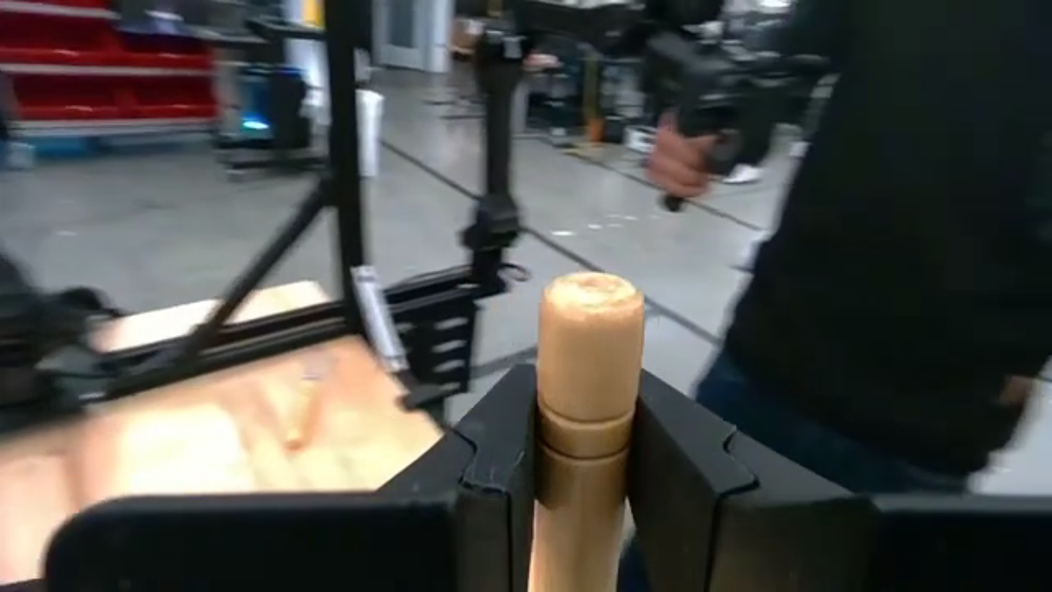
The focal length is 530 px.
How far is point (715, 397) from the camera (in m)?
0.789
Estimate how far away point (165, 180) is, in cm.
350.5
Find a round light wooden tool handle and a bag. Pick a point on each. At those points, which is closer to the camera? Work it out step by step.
Round light wooden tool handle: pixel (589, 347), depth ≈ 8.1 cm
Bag: pixel (45, 319), depth ≈ 53.5 cm
Depths: 8.1 < 53.5
Answer: round light wooden tool handle
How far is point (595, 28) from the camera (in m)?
0.556
